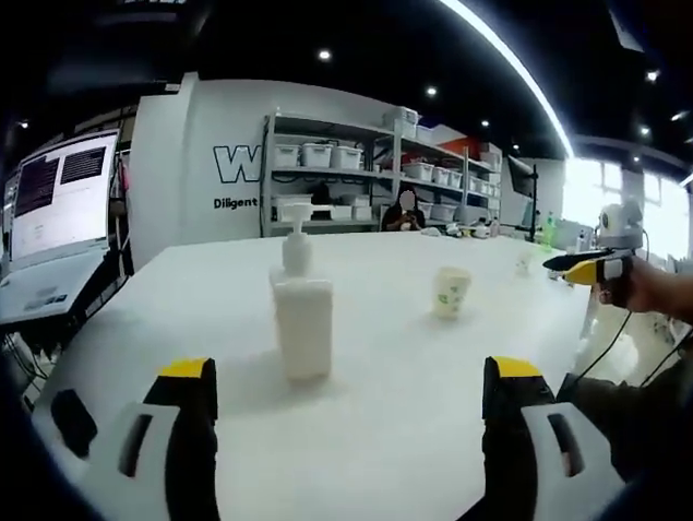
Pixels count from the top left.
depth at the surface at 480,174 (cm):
397
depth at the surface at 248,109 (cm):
235
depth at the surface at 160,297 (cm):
41
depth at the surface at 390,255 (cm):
88
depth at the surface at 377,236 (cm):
131
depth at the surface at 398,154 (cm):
285
